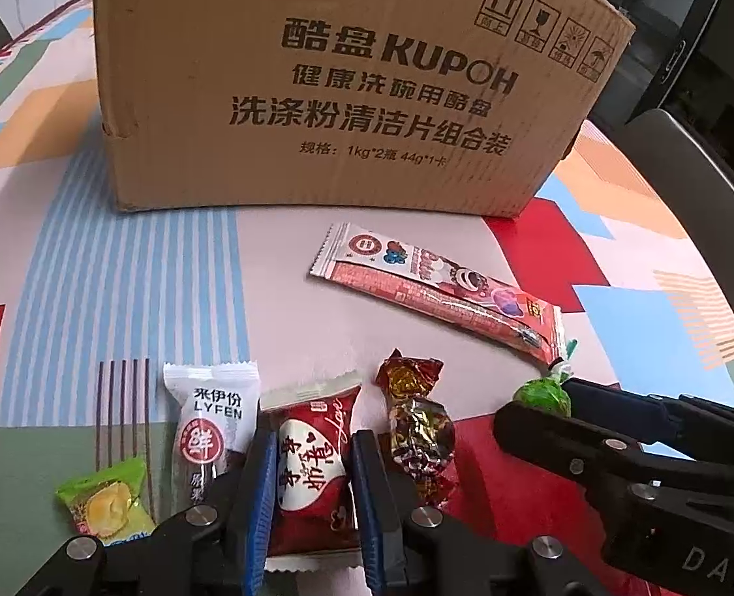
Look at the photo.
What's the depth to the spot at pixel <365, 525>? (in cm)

7.9

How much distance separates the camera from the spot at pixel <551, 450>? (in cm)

11.0

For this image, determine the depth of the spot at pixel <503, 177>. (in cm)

20.8

